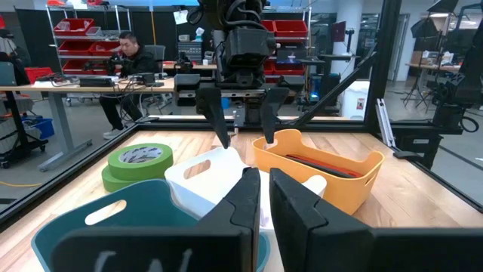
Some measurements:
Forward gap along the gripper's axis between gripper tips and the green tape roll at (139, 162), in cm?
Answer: 30.9 cm
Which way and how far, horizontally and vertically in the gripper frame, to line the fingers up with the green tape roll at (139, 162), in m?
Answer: 0.202 m to the left; 0.140 m down
